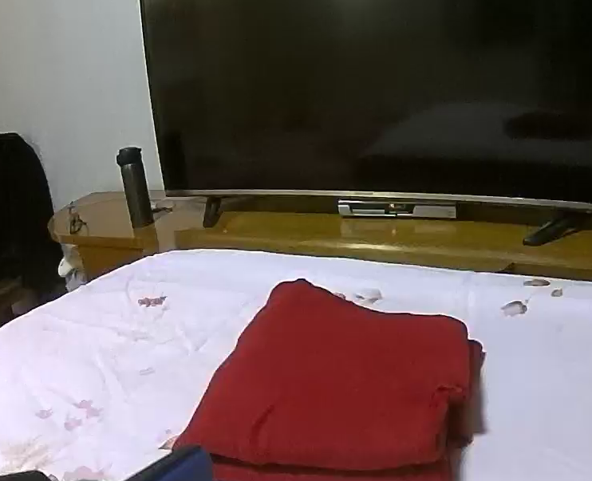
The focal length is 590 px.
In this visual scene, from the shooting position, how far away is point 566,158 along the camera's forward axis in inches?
42.79

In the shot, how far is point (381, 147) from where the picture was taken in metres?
1.265

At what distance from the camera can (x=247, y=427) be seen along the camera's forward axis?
447 millimetres

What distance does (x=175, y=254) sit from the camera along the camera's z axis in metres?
0.993

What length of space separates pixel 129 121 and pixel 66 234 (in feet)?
1.589

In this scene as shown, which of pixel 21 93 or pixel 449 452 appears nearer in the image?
pixel 449 452

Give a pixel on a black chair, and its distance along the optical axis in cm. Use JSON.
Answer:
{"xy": [3, 201], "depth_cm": 223.3}

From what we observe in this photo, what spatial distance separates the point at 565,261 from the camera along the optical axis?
1.018m

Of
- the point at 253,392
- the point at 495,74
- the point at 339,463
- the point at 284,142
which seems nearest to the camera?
the point at 339,463

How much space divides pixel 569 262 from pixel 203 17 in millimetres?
966

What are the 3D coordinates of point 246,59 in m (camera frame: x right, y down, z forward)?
(-0.121, -0.410, 1.335)

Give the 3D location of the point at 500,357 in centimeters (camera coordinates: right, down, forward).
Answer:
(20.7, 11.8, 58.3)

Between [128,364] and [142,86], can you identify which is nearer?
[128,364]

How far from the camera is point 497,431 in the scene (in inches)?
18.51

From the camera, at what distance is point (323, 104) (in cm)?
129.2

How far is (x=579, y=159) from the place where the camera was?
3.534 ft

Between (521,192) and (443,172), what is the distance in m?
0.167

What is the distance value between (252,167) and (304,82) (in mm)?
250
